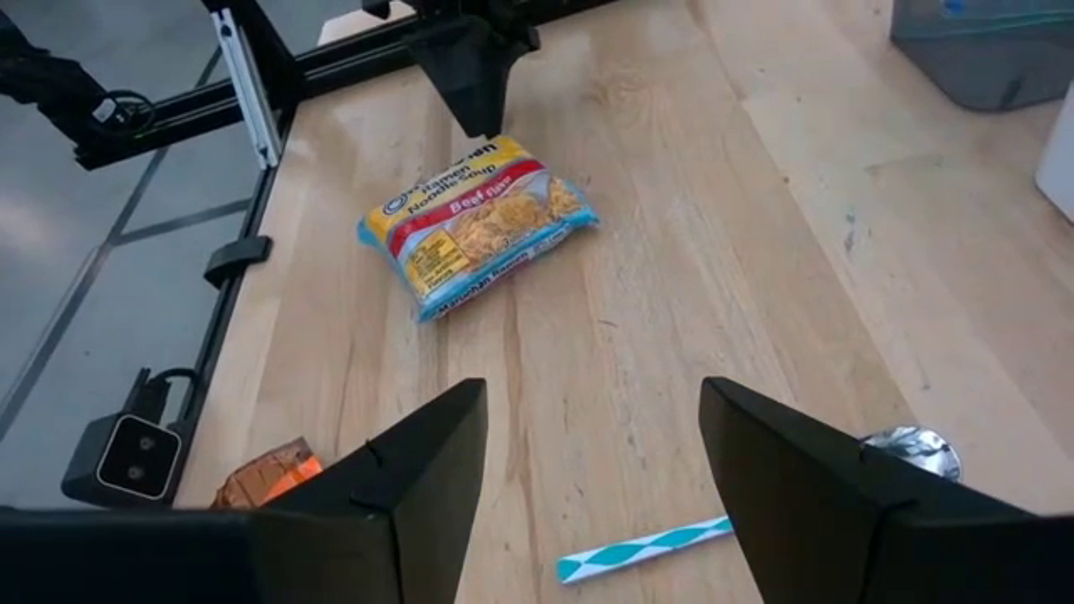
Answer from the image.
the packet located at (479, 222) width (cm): 12.4
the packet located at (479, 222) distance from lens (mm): 351
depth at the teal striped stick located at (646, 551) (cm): 24.2
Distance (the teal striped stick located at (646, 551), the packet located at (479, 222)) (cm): 21.5
